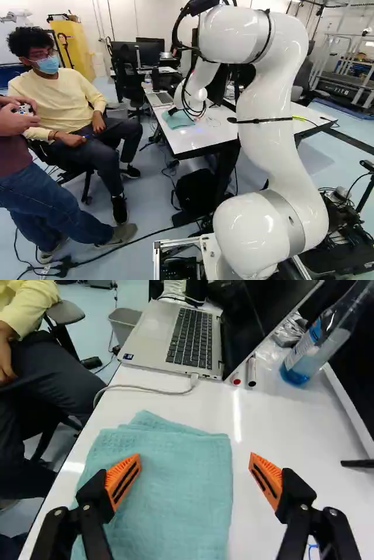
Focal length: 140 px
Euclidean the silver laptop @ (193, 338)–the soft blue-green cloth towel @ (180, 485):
36.1 centimetres
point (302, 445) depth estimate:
25.7 centimetres
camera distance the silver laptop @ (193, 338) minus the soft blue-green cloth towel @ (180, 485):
19.3 centimetres
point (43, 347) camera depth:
45.8 centimetres
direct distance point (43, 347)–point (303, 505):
76.1 centimetres
